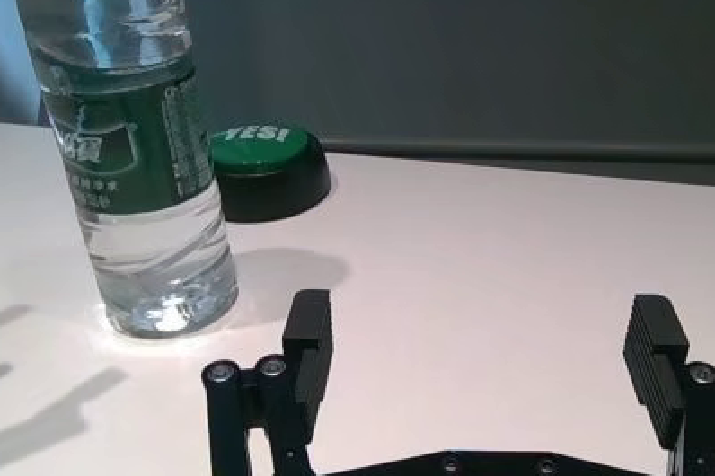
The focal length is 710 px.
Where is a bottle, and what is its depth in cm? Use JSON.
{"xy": [124, 110], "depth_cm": 26.7}
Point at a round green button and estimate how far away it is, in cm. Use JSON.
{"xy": [263, 158], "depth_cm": 41.3}
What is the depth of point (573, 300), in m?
0.351
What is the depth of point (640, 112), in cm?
96.4
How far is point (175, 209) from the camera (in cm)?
29.5
